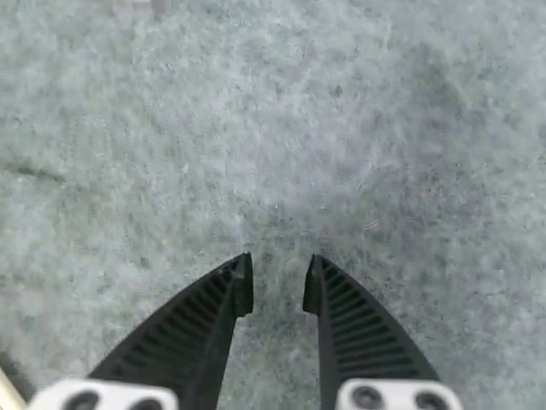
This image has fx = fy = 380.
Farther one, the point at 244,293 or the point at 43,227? point at 43,227
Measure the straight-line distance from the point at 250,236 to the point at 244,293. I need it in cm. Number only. 3.1
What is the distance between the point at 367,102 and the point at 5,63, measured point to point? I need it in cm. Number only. 13.8
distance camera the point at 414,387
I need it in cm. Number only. 7.5
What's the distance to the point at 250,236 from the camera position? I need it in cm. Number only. 14.3
